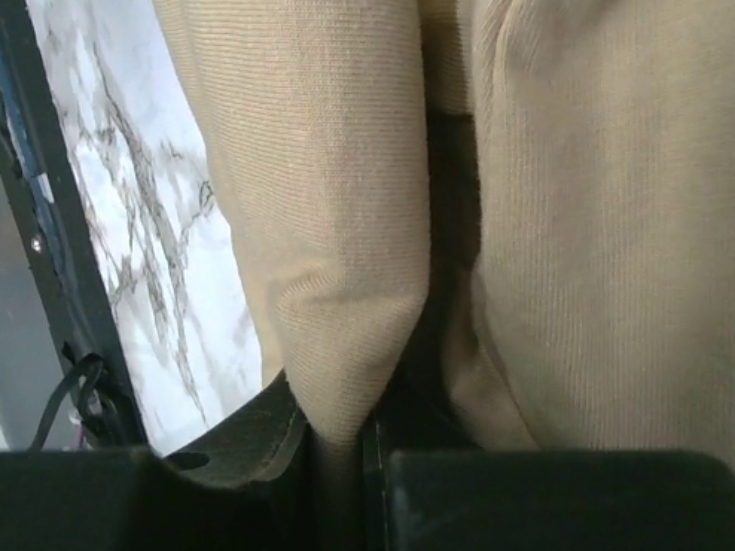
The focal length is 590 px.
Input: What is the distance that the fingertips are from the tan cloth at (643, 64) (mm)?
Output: 95
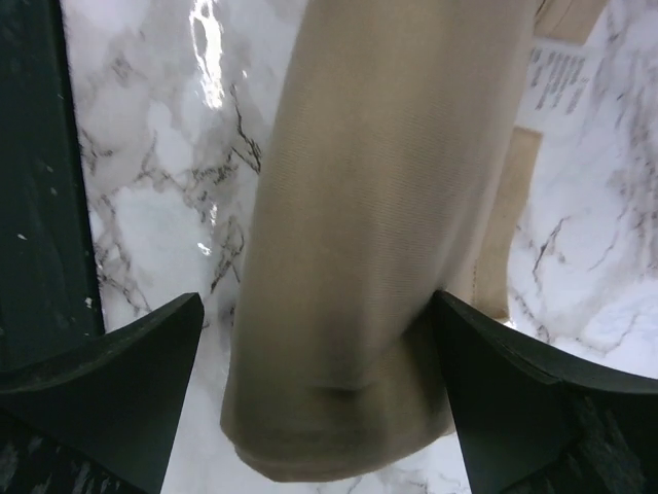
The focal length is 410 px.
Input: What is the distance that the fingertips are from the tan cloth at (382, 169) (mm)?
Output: 62
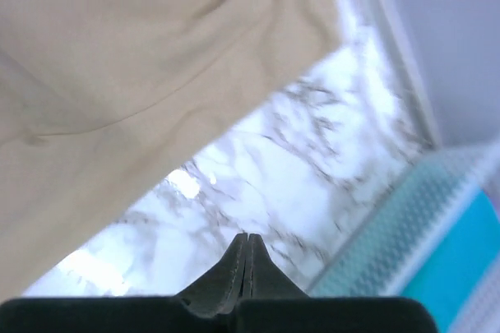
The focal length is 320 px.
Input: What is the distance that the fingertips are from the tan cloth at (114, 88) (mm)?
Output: 154
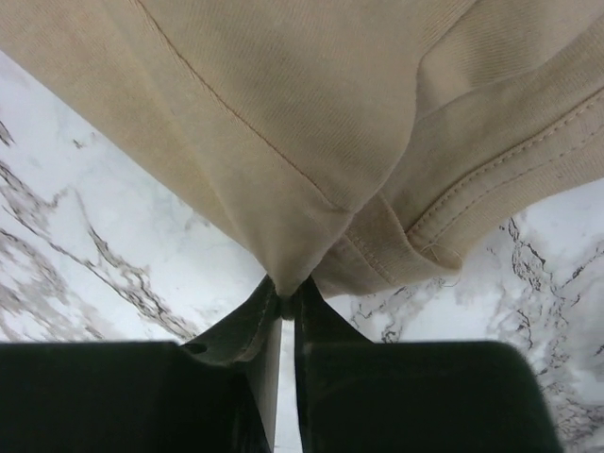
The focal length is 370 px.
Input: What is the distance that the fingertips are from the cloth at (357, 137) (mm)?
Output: 71
